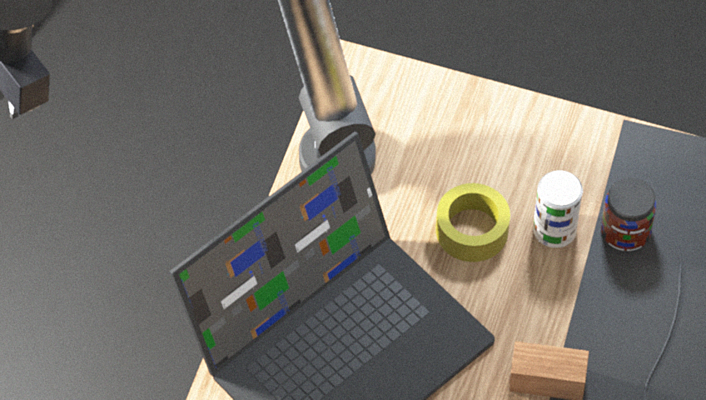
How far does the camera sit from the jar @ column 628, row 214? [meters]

3.83 metres

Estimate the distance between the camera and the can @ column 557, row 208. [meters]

3.81 metres

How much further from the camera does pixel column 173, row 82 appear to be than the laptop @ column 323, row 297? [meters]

0.96 metres

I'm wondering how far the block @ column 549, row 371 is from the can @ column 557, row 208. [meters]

0.25 metres

